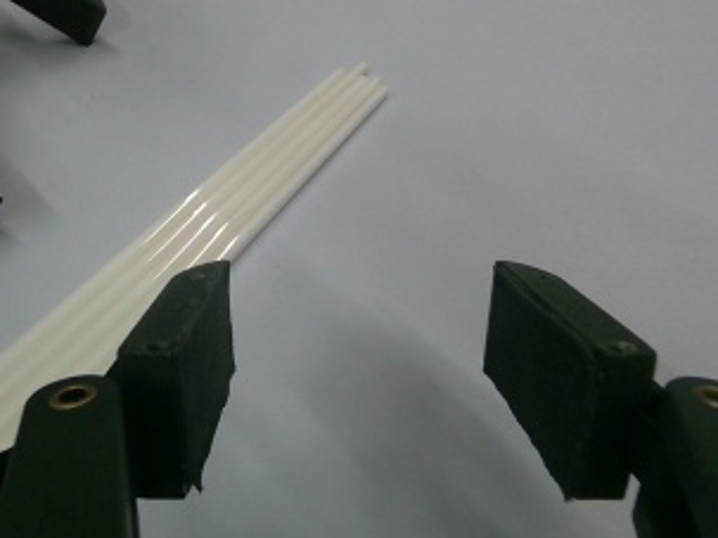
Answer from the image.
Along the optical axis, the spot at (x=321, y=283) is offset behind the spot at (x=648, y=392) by 72 mm.
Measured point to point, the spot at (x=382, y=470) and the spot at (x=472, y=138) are 105 mm apart.
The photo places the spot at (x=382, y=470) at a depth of 118 mm.
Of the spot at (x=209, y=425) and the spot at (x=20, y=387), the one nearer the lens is the spot at (x=209, y=425).
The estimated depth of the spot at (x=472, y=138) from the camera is 168 mm.
